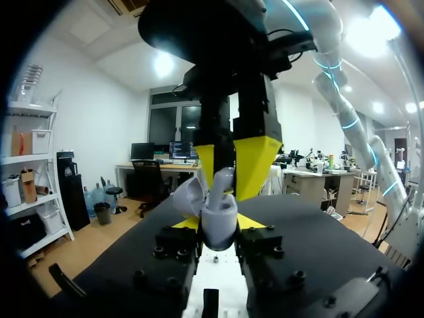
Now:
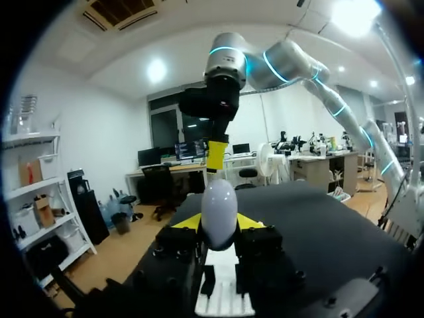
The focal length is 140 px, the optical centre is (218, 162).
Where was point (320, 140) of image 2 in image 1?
[317, 157]
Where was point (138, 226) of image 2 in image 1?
[121, 219]
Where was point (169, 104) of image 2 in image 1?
[172, 101]
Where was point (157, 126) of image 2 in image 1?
[155, 121]
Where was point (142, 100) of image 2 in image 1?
[144, 93]
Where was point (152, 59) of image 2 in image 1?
[160, 52]
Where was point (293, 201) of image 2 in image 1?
[287, 215]
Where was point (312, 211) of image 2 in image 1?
[307, 229]
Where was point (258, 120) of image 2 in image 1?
hidden
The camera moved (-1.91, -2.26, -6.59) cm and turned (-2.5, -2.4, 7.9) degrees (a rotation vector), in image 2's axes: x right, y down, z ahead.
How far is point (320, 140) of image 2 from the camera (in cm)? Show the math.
Match in image 1: (317, 157)
Lens distortion: too large to triangulate
Depth ≈ 206.0 cm
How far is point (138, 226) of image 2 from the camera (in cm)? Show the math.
Match in image 1: (121, 219)
Lens distortion: too large to triangulate
Depth ≈ 170.3 cm
